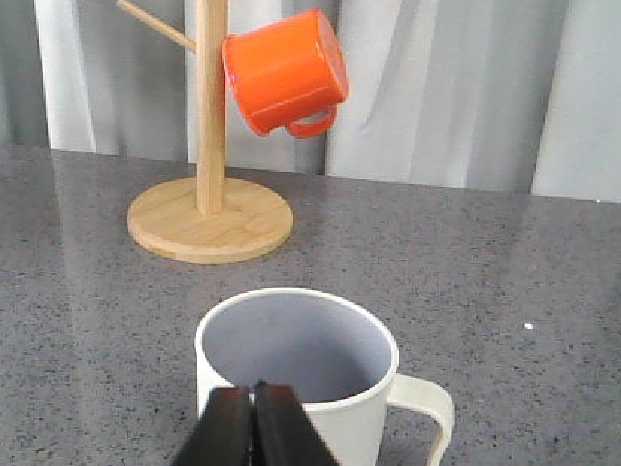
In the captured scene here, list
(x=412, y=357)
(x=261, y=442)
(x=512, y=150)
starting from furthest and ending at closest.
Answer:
(x=512, y=150)
(x=412, y=357)
(x=261, y=442)

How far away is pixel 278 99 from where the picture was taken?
0.512 meters

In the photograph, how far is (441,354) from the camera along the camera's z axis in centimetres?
46.4

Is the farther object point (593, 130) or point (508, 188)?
point (508, 188)

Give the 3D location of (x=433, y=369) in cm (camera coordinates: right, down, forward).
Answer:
(7.4, 8.3, 45.0)

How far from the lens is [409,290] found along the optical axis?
20.80 inches

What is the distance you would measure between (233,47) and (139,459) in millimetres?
290

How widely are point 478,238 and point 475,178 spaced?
10.6 cm

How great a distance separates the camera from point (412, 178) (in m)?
0.692

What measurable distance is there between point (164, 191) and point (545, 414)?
0.346 m

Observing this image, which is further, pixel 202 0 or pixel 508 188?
pixel 508 188

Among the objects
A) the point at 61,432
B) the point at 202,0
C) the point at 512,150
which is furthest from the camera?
the point at 512,150

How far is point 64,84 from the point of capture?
680mm

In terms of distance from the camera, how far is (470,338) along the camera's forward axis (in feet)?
1.583

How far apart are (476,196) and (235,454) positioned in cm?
60.9

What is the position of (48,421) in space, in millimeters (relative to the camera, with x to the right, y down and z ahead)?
(-141, 101, 383)

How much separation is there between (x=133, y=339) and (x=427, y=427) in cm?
18.5

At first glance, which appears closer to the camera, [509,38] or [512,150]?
[509,38]

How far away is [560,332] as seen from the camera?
49.5 cm

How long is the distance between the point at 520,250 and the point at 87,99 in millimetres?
409

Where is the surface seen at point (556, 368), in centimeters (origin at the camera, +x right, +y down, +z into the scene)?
(14.9, 8.3, 46.2)

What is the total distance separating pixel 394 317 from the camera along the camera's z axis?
1.629 feet

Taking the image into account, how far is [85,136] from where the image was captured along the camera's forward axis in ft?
2.310
